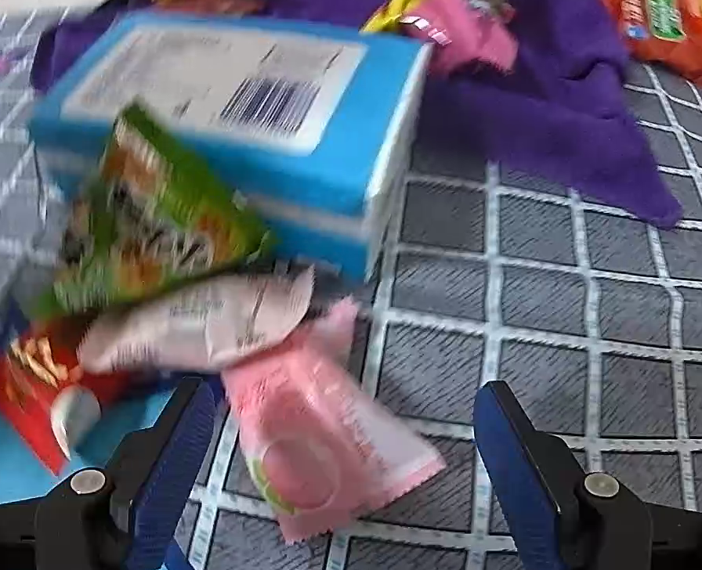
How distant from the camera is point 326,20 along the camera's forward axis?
28.3 centimetres

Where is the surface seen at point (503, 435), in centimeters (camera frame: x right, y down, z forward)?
(3.1, 3.1, 9.2)

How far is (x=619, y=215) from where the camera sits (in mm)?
206

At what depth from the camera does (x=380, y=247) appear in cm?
18.3

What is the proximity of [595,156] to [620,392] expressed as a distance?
10.7 cm

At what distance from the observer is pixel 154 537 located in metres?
0.073

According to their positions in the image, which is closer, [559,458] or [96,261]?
[559,458]

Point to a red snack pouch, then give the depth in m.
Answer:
(44,381), 0.135 m

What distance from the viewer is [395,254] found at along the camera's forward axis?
0.631 ft

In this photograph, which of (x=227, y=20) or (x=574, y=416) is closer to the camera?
(x=574, y=416)

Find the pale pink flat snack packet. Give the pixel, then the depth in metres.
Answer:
[326,436], 0.135 metres

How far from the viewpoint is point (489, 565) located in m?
0.129

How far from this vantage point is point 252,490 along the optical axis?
0.142 m

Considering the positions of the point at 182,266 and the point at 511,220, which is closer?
the point at 182,266

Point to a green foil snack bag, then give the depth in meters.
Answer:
(153, 217), 0.146 meters

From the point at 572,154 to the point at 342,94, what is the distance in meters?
0.114

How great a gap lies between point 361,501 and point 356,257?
8.3 centimetres

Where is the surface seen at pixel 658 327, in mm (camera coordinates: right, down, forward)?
(130, 19, 173)

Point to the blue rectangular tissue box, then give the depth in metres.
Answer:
(240, 107), 0.154 metres

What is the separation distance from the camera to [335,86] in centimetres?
15.9

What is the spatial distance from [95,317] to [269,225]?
7.0cm
